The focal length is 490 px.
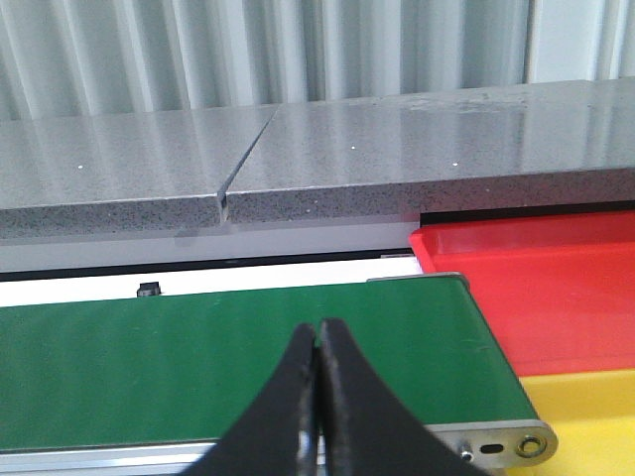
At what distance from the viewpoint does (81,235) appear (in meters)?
0.563

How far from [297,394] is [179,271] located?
1.734ft

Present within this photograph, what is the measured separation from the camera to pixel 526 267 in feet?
1.728

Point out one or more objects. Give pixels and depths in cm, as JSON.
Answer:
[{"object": "yellow tray", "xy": [584, 412], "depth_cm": 33.2}, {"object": "red tray", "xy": [556, 289], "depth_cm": 48.3}]

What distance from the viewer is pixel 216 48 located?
3.649 ft

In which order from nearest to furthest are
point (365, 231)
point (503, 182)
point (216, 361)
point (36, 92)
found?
point (216, 361) < point (503, 182) < point (365, 231) < point (36, 92)

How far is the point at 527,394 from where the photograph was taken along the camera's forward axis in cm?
26.9

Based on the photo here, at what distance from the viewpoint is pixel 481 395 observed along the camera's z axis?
26.9 cm

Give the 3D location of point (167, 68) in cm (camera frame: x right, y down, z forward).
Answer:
(-34.1, -36.5, 113.7)

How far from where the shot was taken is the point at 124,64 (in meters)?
1.117

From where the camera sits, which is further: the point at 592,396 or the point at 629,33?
the point at 629,33

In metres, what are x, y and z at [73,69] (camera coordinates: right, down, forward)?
(-0.544, -0.354, 1.113)

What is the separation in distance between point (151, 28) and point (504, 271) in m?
0.938

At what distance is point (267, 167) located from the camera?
0.617 m

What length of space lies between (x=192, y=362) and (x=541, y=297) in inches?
13.16

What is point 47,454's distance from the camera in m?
0.258

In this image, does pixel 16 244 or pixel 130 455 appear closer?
pixel 130 455

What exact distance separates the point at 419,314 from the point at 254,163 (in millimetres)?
367
